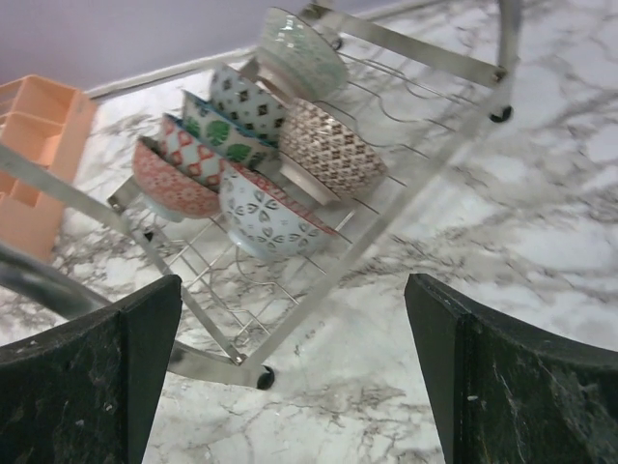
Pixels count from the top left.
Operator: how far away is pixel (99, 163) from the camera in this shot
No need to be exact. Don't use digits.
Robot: Sixty-one centimetres
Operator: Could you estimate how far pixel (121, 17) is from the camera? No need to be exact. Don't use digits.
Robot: Fifty-nine centimetres
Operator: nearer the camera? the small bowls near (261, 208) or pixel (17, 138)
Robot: The small bowls near (261, 208)
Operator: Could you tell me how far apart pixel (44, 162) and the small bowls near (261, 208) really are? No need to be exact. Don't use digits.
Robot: Fifty-one centimetres
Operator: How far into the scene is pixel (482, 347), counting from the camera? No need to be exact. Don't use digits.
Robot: Nine centimetres
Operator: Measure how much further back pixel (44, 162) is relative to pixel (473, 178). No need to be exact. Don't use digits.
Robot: Twenty-one centimetres
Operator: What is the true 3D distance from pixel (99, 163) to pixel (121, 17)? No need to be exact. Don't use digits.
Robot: Twenty-three centimetres
